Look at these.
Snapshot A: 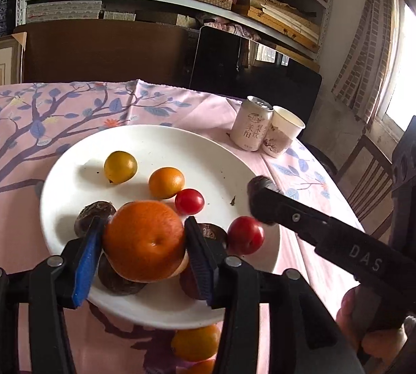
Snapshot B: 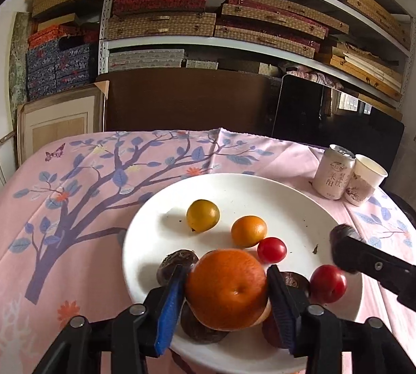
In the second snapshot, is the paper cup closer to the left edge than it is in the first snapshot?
no
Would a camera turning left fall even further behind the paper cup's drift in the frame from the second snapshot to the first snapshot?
no
